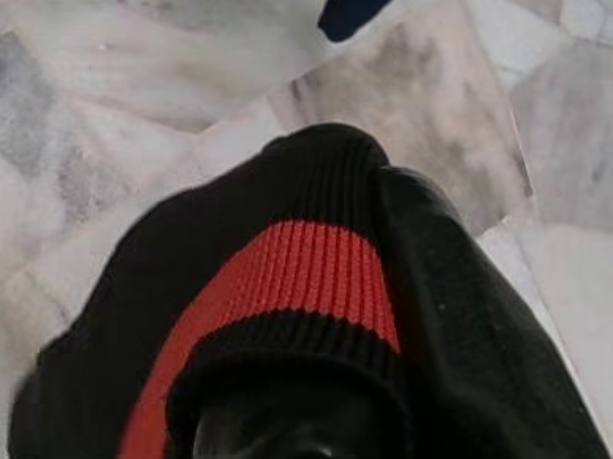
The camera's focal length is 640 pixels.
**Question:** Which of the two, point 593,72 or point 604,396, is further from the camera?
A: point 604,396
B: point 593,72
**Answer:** B

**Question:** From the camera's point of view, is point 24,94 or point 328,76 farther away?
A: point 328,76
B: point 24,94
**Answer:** A

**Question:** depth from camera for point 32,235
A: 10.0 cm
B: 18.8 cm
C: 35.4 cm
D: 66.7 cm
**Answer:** D

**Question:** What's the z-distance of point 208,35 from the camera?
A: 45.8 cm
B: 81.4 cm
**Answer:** B

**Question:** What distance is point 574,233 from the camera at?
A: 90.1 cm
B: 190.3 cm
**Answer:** A

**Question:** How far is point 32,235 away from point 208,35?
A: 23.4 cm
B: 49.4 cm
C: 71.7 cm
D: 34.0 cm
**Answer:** D

